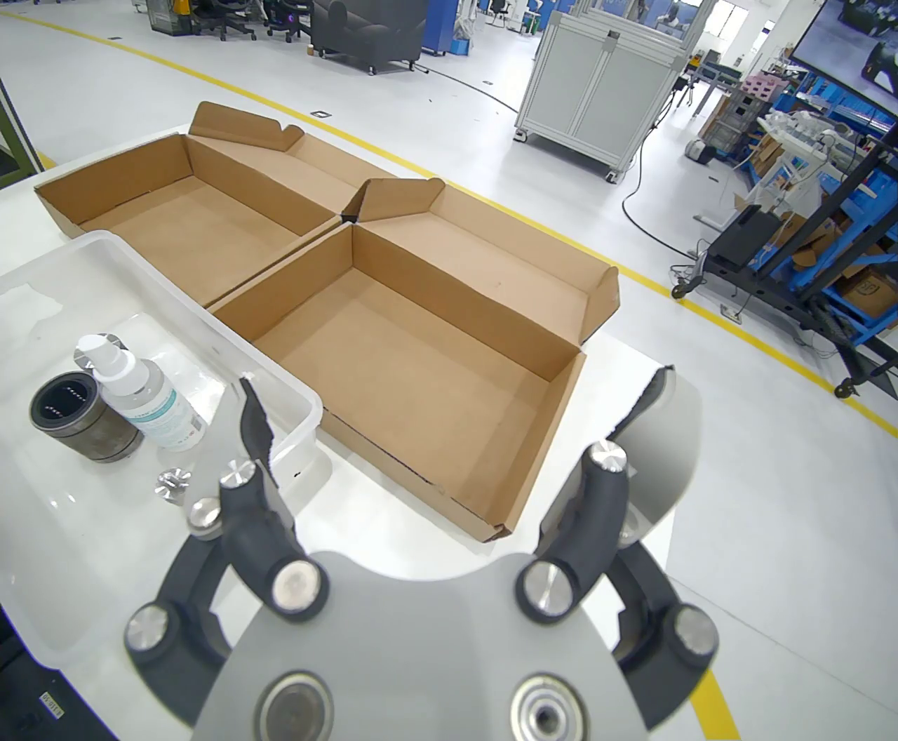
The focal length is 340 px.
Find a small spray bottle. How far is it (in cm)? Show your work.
Position in the image: (142, 397)
Edge pixels: (119, 413), (159, 367)
Span in the image = sqrt((159 - 119)^2 + (413 - 367)^2) = 61 px
Actual span: about 4.3 cm
Distance from the camera = focal length * actual span / span in the image = 340 * 4.3 / 61 = 24.0 cm
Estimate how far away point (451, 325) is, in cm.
43.5
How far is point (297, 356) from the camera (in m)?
0.37
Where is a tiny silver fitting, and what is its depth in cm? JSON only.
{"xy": [170, 483], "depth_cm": 25.7}
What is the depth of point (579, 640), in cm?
5.0
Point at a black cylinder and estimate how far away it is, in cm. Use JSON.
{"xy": [78, 417], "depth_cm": 23.1}
